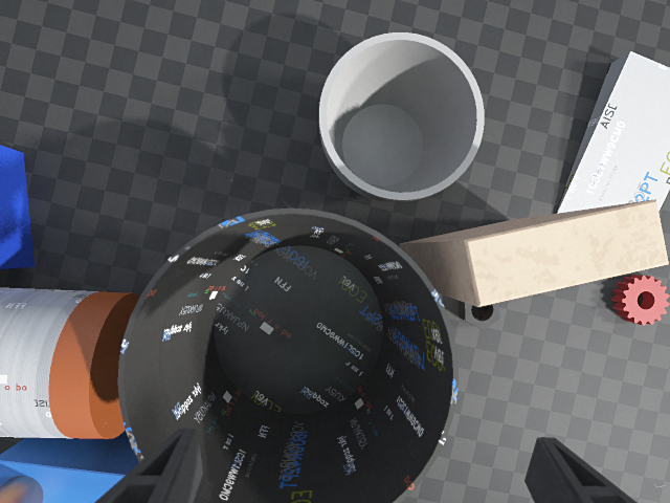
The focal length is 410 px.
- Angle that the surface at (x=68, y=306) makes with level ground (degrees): 60 degrees
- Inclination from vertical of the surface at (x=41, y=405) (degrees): 74 degrees
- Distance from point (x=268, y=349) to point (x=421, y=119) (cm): 15.1 cm
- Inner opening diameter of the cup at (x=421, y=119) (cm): 6.6 cm
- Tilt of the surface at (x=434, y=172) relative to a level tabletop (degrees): 77 degrees
